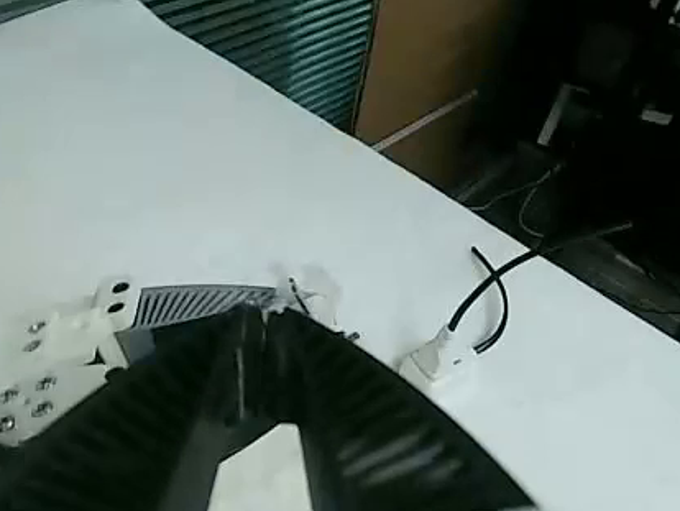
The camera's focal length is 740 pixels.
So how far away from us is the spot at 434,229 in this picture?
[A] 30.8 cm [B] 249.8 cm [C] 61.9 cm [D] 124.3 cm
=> C
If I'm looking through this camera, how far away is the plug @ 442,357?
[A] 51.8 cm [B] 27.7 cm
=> A
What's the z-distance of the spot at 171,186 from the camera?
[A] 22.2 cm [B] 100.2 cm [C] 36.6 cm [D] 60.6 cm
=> D
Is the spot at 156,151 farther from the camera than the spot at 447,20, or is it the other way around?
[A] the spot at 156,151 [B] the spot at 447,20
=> B
